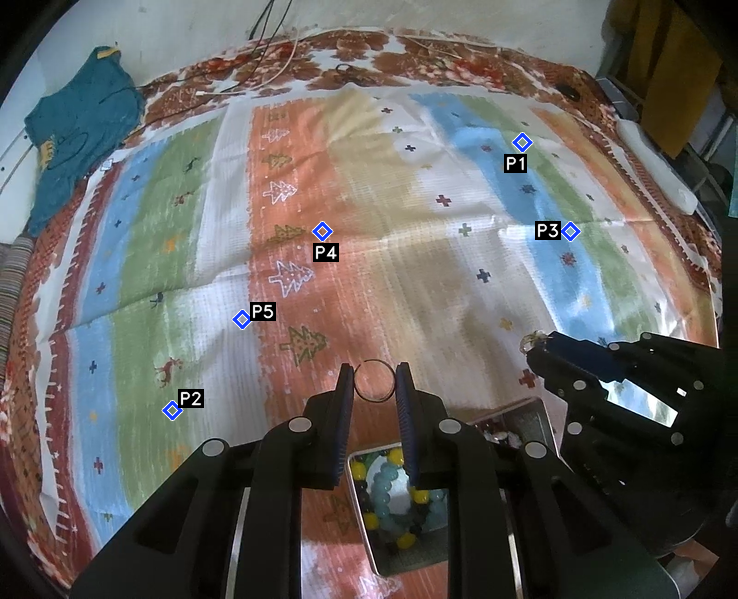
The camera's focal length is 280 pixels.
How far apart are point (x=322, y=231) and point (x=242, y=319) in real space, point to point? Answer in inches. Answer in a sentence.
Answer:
Point (x=322, y=231) and point (x=242, y=319) are 4.9 inches apart.
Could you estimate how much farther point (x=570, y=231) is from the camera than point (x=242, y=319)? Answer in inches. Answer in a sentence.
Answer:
The offset in depth of point (x=570, y=231) relative to point (x=242, y=319) is 3.1 inches.
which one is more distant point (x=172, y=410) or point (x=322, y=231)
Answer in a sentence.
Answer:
Seen from the camera, of point (x=172, y=410) and point (x=322, y=231) the further one is point (x=322, y=231).
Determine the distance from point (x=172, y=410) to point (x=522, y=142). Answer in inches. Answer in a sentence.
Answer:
Measured point to point, point (x=172, y=410) and point (x=522, y=142) are 26.1 inches apart.
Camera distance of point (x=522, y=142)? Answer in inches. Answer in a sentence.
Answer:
Relative to the camera, point (x=522, y=142) sits at a depth of 16.7 inches.
